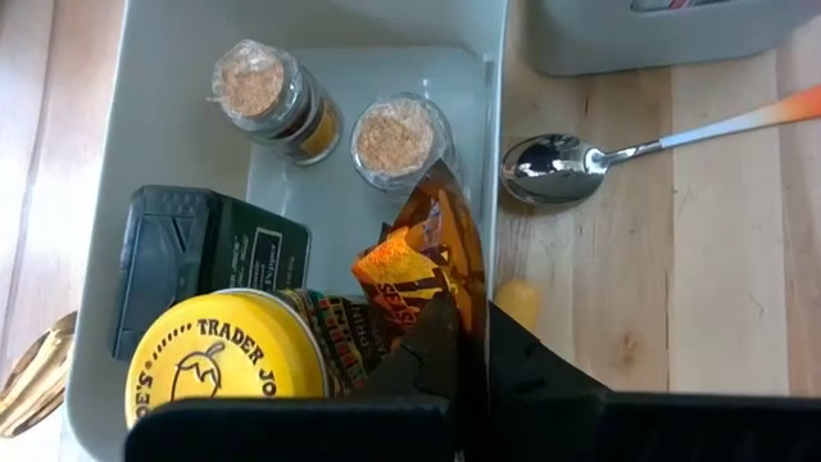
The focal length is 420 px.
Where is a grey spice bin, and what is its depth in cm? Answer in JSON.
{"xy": [588, 36], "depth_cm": 16.0}
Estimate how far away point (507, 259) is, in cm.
19.4
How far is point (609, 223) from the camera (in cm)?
18.9
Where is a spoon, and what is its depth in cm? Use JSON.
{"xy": [554, 166], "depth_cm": 17.5}
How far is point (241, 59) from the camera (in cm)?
15.8
